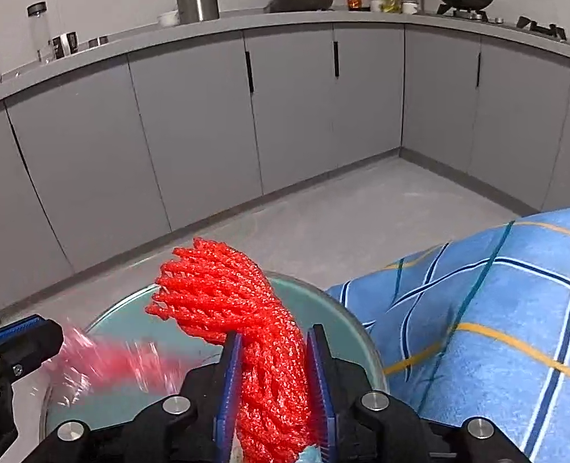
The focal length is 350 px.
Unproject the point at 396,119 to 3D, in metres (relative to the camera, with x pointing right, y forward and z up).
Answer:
(0.561, 1.642, 0.563)

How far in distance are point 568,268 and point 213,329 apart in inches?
10.51

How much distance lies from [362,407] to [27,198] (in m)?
1.14

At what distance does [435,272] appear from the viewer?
31.2 centimetres

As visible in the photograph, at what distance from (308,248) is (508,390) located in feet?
3.62

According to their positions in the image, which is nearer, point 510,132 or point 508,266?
point 508,266

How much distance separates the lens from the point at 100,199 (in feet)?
3.36

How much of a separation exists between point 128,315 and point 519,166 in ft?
4.92

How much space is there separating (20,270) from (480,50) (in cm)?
191.5

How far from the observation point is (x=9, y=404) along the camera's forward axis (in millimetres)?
79

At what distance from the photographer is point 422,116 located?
1.55 meters

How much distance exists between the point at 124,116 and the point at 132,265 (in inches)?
21.95

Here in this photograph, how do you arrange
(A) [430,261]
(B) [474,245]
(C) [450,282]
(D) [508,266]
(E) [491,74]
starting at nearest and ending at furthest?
(D) [508,266]
(C) [450,282]
(B) [474,245]
(A) [430,261]
(E) [491,74]

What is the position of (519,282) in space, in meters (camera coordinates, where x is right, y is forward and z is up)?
(0.169, 0.211, -0.034)

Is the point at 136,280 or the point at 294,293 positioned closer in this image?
the point at 294,293

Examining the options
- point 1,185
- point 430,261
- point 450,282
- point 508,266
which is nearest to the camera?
point 508,266

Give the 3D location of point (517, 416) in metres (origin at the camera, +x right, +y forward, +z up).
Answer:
(0.120, 0.131, -0.091)

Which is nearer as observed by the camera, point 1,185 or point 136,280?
point 1,185

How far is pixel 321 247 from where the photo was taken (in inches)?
49.28

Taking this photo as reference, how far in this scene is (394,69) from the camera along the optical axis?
58.16 inches

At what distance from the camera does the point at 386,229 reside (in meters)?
1.31

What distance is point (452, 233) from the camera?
1.26 m

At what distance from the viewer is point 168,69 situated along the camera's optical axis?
3.135 ft
